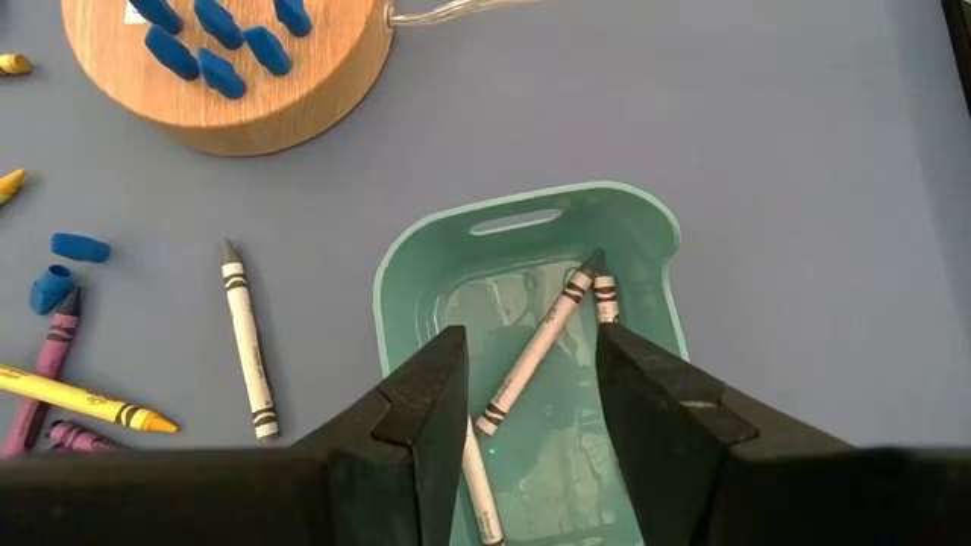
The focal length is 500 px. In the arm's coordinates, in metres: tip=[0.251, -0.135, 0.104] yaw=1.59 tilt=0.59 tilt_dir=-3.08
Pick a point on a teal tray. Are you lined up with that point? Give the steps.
Teal tray: pixel (572, 398)
Spot straight below the gripper: (515, 371)
Offset right in the picture: about 0.024 m
Offset up in the picture: about -0.011 m
Picture right, in the arm's axes = (cos(yaw), sin(yaw)) = (cos(1.59), sin(1.59)) = (-0.019, 1.000)
Picture up, in the arm's axes = (-sin(yaw), cos(yaw)) = (-1.000, -0.019)
Move = offset right * picture right + offset up * picture up = 0.024 * (-0.019, 1.000) + (-0.011) * (-1.000, -0.019) = (0.011, 0.024) m
Goal = tip + move = (0.251, -0.135) + (0.011, 0.024) = (0.262, -0.111) m
Distance to move = sqrt(0.011^2 + 0.024^2) = 0.026 m
Lined up (within 0.02 m)? 0.026 >= 0.02, so no
